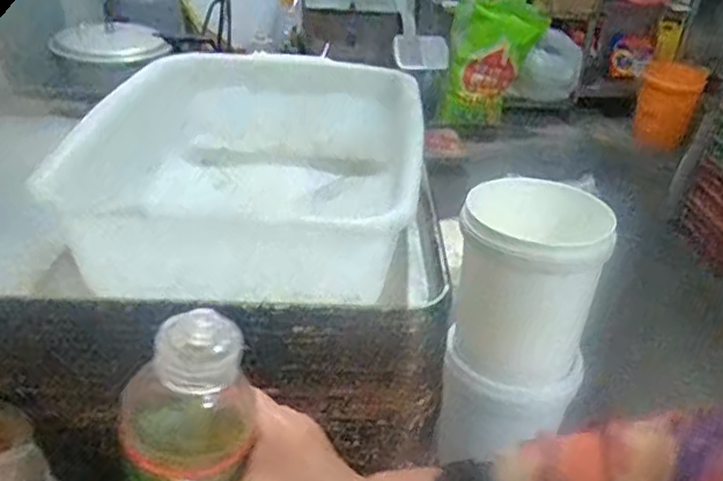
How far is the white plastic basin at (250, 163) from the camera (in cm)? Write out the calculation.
Edges: (32, 176), (421, 183)
True span ≈ 35.1 cm
Span in the image = √((421 − 32)² + (183 − 176)²) = 389 px
Focal length ≈ 700 px
Distance = focal length × true span / span in the image = 700 × 35.1 / 389 = 63.2 cm
